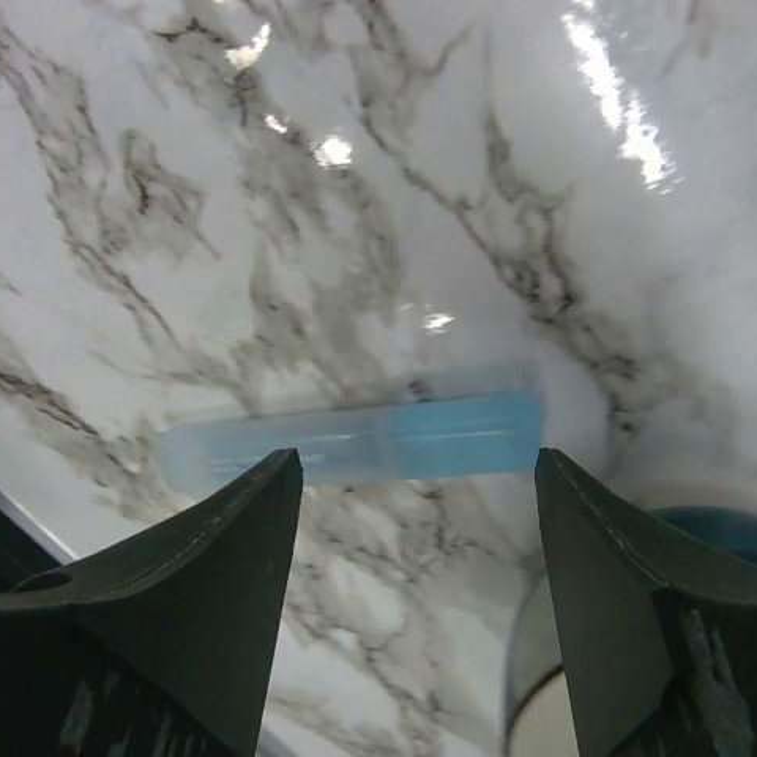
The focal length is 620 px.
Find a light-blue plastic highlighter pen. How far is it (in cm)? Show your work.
Pixel: (360, 443)
Edges: (347, 411), (353, 482)
Apparent size = sqrt((353 - 347)^2 + (482 - 411)^2) = 71 px
Actual size ≈ 2.1 cm
Depth = focal length * actual size / apparent size = 620 * 2.1 / 71 = 18.3 cm
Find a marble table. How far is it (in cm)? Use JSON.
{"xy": [171, 190], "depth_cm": 16.1}
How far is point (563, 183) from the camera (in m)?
0.154
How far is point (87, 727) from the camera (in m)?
0.064
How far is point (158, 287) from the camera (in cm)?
17.5
